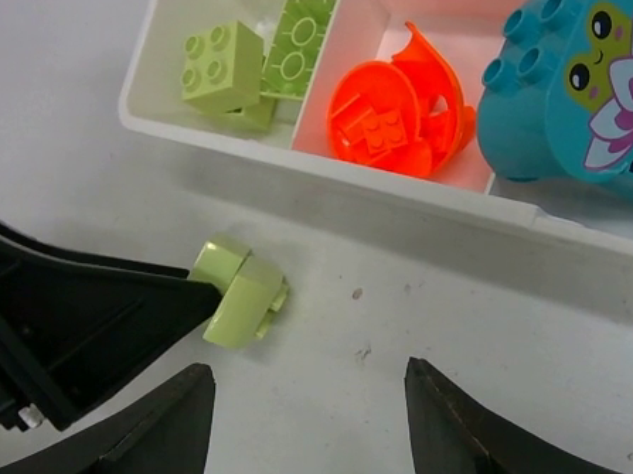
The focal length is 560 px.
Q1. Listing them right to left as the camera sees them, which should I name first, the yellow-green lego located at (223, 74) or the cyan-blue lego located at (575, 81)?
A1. The cyan-blue lego.

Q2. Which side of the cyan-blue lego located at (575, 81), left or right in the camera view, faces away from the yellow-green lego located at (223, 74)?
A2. Right.

